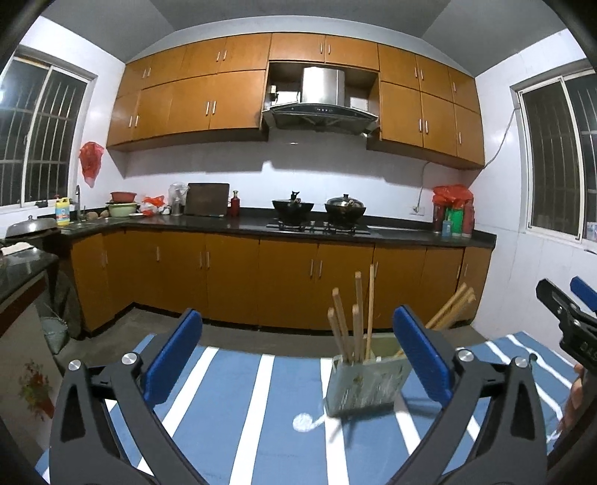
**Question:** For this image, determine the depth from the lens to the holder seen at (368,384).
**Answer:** 29.1 cm

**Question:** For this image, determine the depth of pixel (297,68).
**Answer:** 149.8 cm

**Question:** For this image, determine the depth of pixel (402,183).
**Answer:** 191.1 cm

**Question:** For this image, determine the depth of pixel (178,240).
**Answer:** 144.8 cm

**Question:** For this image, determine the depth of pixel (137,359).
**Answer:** 6.1 cm

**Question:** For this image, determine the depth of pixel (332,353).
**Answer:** 139.5 cm

